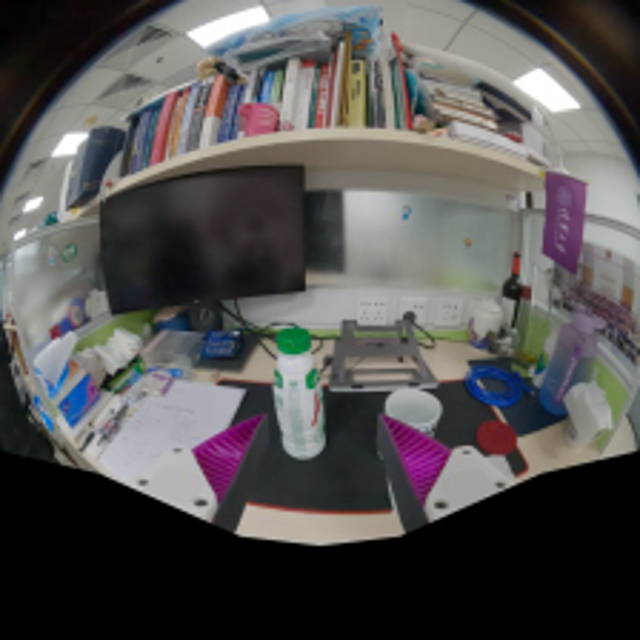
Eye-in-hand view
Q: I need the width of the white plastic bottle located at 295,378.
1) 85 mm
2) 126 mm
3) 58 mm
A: 3
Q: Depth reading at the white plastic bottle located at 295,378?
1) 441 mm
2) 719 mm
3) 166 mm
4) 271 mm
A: 4
